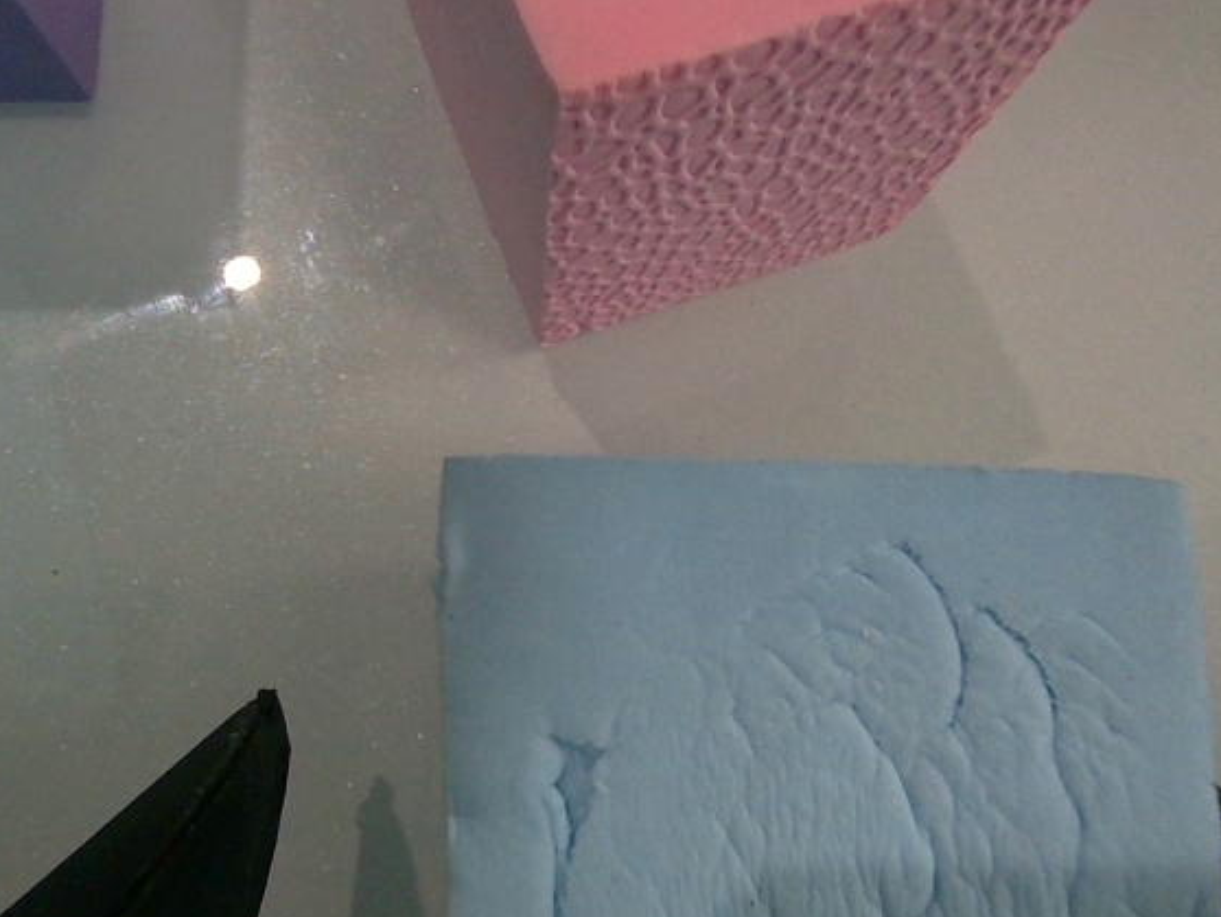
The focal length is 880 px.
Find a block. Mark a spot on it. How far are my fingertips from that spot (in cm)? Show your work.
Where the fingertips would meet: pixel (616, 684), depth ≈ 10.2 cm
Block: pixel (826, 729), depth ≈ 6.4 cm
Ahead = object depth − fingertip depth = 6.4 − 10.2 = -3.8 cm
Right of the fingertips ≈ 1.2 cm
Down from the fingertips ≈ -0.4 cm
Straight-line distance = √(ahead² + right² + down²) = √((-3.8)² + 1.2² + (-0.4)²) = 4.0 cm
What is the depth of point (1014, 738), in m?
0.065
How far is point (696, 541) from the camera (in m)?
0.066
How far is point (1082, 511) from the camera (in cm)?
6.8
